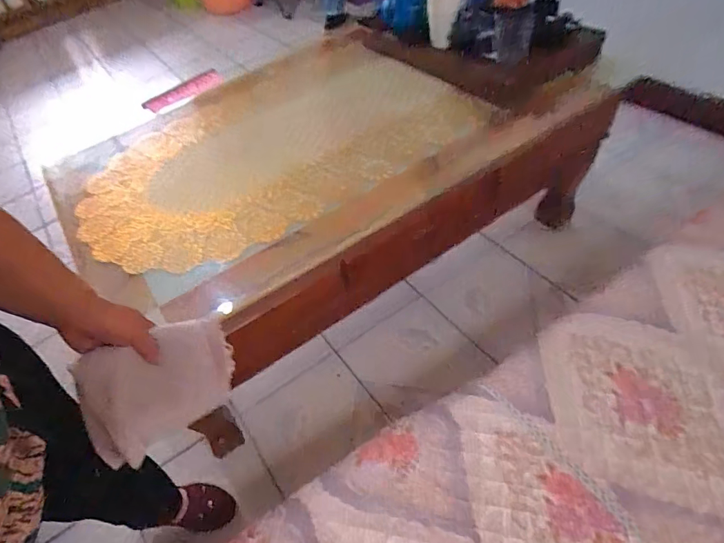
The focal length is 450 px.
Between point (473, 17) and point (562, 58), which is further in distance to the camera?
point (562, 58)

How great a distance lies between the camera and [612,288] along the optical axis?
33.08 inches

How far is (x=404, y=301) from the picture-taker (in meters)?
1.25

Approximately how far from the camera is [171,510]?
93.5 centimetres

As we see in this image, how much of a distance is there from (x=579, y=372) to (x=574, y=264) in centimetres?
75.1

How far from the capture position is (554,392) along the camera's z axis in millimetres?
712

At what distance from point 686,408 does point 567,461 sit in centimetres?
19.1

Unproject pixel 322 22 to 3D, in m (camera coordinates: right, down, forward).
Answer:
(-0.219, -1.313, 2.349)

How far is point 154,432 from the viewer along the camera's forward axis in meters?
0.99

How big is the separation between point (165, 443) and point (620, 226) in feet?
4.37

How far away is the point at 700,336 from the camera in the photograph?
761mm

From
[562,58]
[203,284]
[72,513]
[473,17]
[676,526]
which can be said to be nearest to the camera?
[676,526]

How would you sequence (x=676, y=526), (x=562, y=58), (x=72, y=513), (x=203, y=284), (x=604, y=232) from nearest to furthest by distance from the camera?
1. (x=676, y=526)
2. (x=203, y=284)
3. (x=72, y=513)
4. (x=562, y=58)
5. (x=604, y=232)

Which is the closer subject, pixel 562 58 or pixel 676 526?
pixel 676 526

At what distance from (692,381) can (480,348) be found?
1.530 feet

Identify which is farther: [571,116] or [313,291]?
[571,116]

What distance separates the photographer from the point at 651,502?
61.9 cm

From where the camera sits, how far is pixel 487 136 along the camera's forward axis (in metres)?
1.01

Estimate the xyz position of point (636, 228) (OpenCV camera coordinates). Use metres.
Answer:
(0.760, -0.123, 1.359)

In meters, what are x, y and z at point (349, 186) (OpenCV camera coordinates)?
(-0.030, -0.171, 0.906)

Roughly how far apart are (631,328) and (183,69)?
2.62 m

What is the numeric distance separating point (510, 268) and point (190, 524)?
0.97m

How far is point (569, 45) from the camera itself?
45.33 inches
